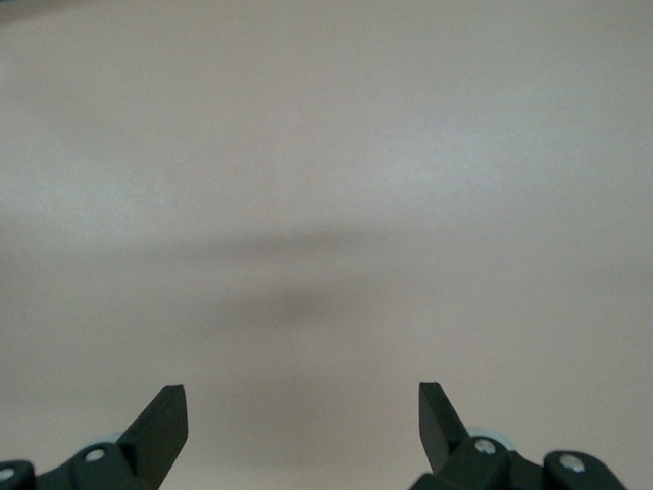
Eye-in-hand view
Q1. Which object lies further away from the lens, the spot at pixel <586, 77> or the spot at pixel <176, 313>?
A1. spot at pixel <176, 313>

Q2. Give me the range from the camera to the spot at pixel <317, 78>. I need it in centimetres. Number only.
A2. 49.3

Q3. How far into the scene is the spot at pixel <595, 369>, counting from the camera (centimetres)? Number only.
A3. 49.9

